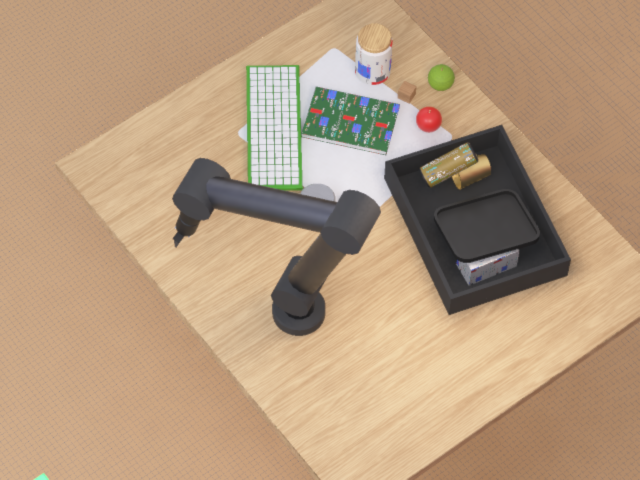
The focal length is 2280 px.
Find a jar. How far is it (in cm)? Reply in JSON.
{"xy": [373, 54], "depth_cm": 547.9}
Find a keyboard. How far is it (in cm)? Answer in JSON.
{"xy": [274, 126], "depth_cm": 550.5}
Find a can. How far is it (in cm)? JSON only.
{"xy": [449, 165], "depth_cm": 532.9}
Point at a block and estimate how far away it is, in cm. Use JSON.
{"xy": [406, 92], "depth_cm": 553.9}
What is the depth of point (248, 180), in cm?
542.4
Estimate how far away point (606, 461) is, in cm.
579.8
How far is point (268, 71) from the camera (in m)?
5.58
